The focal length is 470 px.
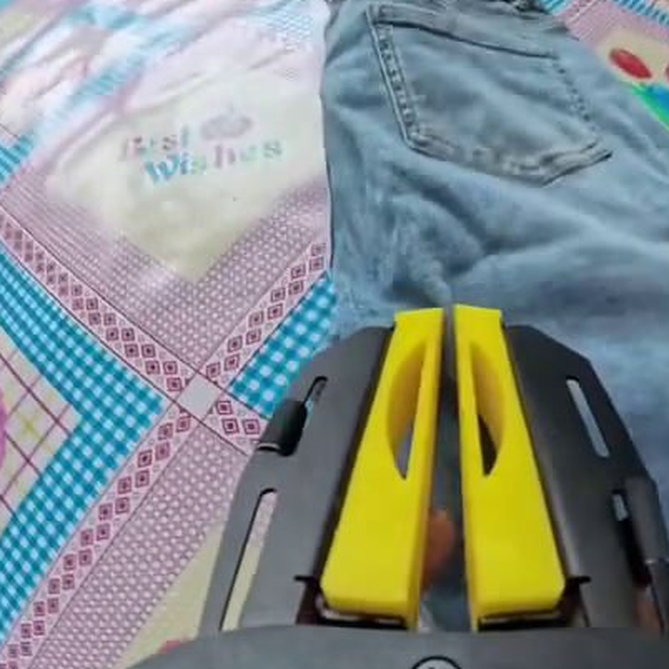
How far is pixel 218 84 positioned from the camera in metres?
0.34

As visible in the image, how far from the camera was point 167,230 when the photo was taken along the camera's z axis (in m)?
0.28

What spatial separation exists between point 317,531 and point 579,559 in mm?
42

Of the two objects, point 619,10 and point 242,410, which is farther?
point 619,10

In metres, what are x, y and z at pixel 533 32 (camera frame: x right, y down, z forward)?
(0.135, -0.226, 0.282)

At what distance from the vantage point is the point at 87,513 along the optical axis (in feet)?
0.72

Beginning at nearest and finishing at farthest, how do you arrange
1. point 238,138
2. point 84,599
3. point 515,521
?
point 515,521 < point 84,599 < point 238,138

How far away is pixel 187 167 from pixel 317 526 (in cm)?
28.7

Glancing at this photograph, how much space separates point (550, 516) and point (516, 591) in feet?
0.05

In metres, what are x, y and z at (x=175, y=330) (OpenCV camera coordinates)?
(-0.087, -0.002, 0.253)

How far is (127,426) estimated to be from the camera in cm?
23.5

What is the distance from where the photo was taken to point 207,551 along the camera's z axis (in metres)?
0.20

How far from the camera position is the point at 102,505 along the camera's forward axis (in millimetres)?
220

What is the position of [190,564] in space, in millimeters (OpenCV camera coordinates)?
(-71, 105, 203)

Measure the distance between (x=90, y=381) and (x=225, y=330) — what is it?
0.08 m

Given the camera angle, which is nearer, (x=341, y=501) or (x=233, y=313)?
(x=341, y=501)

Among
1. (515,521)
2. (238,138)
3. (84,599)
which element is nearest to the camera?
(515,521)

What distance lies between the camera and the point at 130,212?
295mm

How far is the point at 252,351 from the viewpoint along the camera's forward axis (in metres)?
0.24

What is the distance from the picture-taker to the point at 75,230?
0.975 ft

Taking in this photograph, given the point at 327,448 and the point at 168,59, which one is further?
the point at 168,59

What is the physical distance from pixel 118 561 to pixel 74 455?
60 millimetres

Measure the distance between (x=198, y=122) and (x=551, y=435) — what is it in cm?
33.1
